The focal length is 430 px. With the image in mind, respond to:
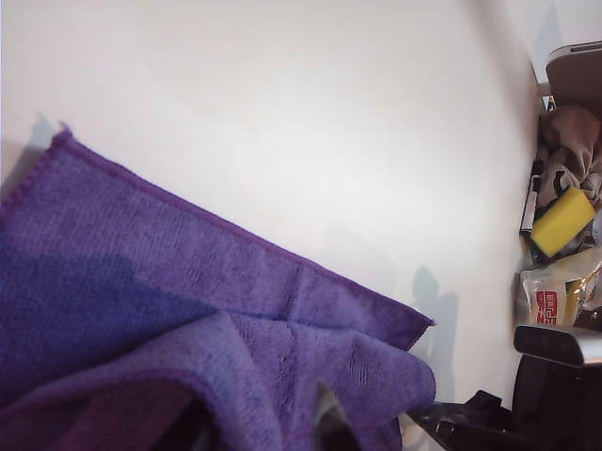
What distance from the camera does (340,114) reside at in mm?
268

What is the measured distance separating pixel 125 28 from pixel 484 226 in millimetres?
486

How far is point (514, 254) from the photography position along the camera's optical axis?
67.9cm

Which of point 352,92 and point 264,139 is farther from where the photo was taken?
point 352,92

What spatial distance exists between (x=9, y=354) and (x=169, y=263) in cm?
6.0

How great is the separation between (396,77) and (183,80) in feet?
0.635

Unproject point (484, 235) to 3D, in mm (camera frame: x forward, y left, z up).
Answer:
(543, -223, -11)

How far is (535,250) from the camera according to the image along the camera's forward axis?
73.6 cm

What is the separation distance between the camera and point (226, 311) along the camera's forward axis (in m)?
0.196

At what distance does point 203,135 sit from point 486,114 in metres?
0.418

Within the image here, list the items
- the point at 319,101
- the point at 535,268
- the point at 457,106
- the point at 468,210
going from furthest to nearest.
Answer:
the point at 535,268 > the point at 468,210 > the point at 457,106 > the point at 319,101

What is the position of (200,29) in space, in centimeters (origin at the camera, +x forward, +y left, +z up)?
(18.0, 4.5, 8.3)

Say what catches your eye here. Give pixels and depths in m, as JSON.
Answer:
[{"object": "packet", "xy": [554, 297], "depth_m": 0.665}, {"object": "yellow sponge", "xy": [562, 220], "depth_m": 0.694}, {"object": "cloth", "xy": [188, 329], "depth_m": 0.164}]

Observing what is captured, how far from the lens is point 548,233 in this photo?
27.60 inches

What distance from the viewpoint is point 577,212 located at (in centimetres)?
69.4

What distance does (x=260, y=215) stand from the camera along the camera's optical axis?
217 mm

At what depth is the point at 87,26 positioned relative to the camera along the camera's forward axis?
5.68 inches

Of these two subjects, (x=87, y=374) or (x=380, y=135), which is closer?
(x=87, y=374)
